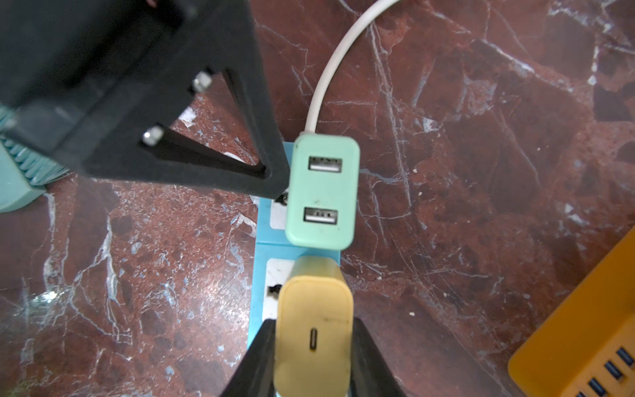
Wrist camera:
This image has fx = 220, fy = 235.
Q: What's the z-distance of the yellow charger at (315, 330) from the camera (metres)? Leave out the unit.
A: 0.080
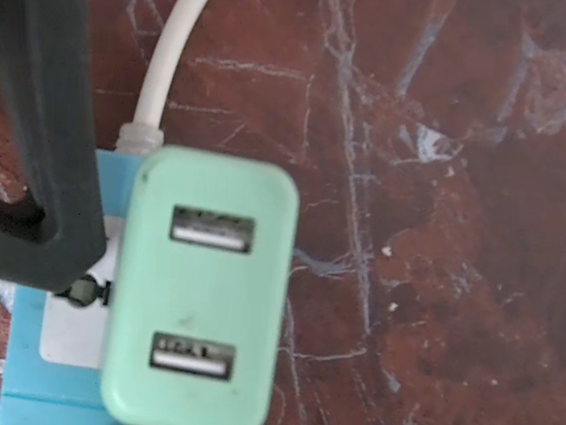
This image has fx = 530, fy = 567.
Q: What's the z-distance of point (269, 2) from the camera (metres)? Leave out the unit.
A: 0.175
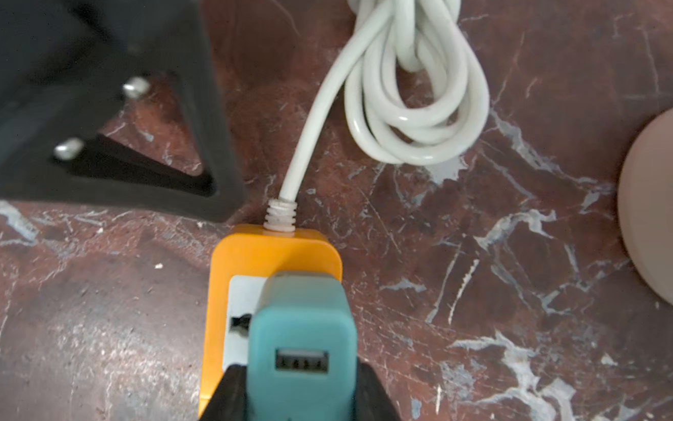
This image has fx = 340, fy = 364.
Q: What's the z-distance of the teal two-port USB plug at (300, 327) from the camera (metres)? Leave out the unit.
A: 0.083
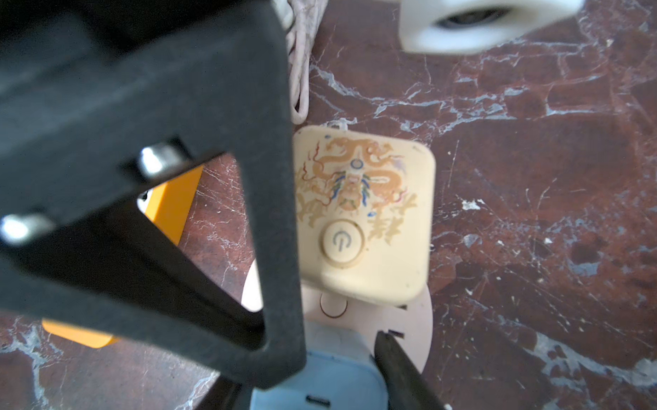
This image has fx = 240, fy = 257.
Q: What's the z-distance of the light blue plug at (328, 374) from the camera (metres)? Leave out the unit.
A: 0.075
